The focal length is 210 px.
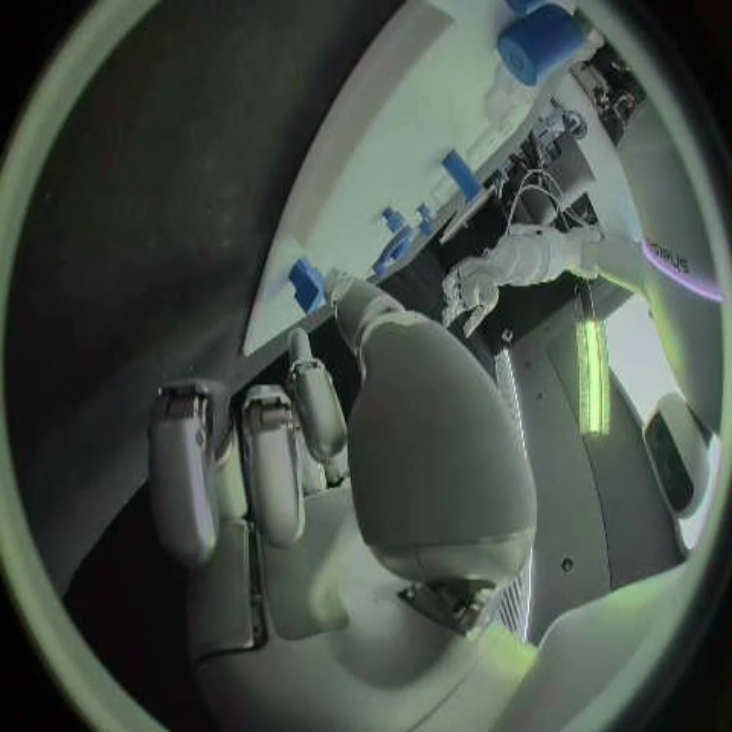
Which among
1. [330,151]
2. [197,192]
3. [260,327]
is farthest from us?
[260,327]

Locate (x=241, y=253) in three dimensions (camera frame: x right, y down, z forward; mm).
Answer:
(-62, -47, 92)

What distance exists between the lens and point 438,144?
0.344 feet

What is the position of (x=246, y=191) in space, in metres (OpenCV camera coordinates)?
(-0.047, -0.057, 0.066)

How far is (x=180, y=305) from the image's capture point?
7.7cm

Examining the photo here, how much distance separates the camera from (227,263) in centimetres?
8.8

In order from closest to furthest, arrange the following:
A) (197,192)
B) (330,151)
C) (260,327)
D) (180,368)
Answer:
(197,192)
(330,151)
(180,368)
(260,327)

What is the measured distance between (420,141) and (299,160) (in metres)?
0.071

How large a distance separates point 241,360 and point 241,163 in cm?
16.5

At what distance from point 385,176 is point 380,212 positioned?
4.0 centimetres

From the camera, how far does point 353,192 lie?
0.092m

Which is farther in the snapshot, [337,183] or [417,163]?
[417,163]

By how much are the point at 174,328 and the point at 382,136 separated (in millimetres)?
127

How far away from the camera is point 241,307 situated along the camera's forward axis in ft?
0.416

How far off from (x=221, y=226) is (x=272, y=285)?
6.2 centimetres

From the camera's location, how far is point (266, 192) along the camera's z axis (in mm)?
75

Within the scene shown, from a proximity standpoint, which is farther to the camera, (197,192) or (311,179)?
(311,179)

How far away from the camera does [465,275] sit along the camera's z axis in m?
0.405

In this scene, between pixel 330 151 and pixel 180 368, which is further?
pixel 180 368

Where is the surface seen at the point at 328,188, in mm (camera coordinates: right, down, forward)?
(-14, -63, 79)

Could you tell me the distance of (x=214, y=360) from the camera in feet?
0.463

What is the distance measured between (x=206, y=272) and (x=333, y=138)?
76 millimetres

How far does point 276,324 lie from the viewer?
186 mm
